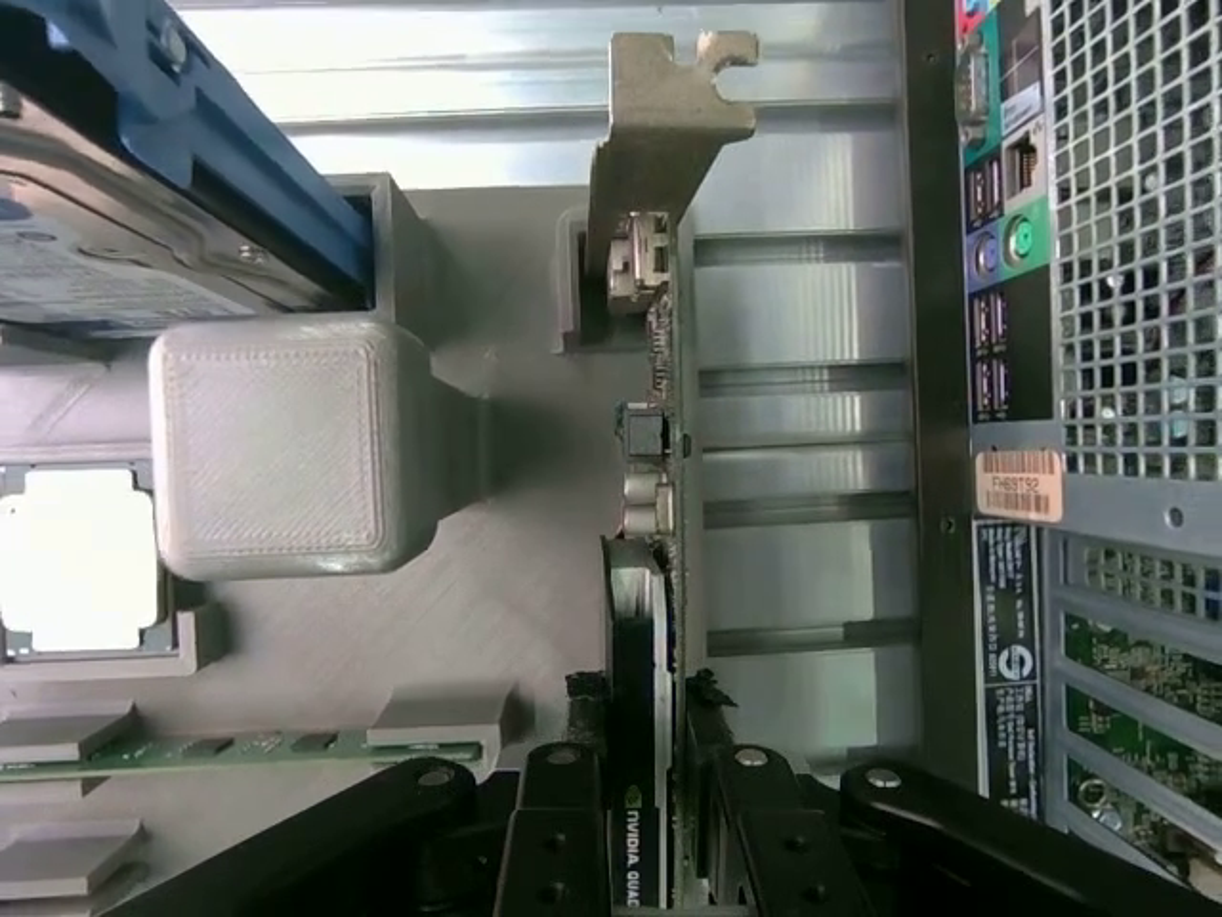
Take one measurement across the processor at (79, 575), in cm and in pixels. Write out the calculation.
Real size: about 4.9 cm
Edge pixels: (79, 470), (79, 650)
Size in pixels = 650 - 470 = 180 px
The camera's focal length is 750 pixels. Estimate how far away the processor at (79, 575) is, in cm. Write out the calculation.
Distance from the camera = focal length * real size / size in pixels = 750 * 4.9 / 180 = 20.4 cm
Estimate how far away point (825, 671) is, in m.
0.233
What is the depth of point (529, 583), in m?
0.225
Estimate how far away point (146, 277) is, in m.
0.145
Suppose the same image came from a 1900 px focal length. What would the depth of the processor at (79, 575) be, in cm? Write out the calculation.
Distance from the camera = focal length * real size / size in pixels = 1900 * 4.9 / 180 = 51.7 cm
